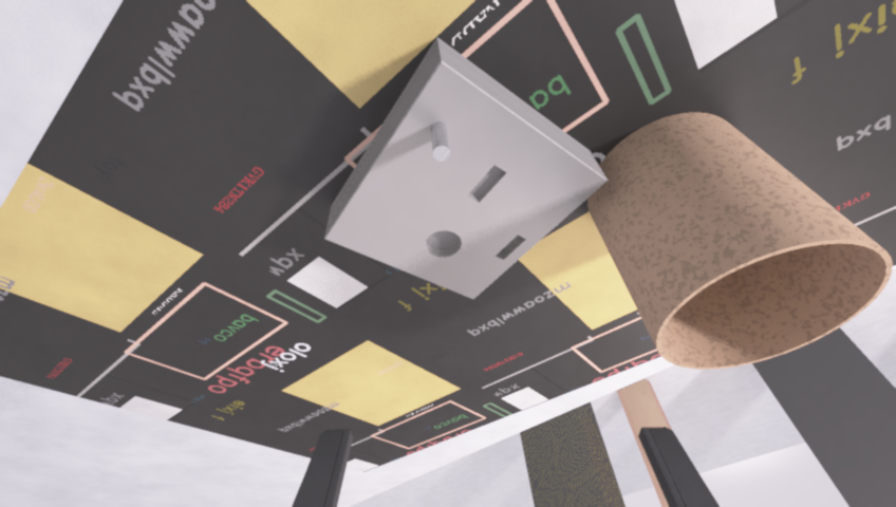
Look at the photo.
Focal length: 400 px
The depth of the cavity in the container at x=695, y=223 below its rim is 8.8 cm.
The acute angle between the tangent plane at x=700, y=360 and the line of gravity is 0 deg.
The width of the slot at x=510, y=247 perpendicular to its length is 0.6 cm.
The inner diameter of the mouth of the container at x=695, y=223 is 8.3 cm.
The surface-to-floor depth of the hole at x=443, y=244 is 0.7 cm.
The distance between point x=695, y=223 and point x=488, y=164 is 8.9 cm.
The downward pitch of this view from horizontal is 45 deg.
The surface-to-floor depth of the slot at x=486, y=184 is 0.4 cm.
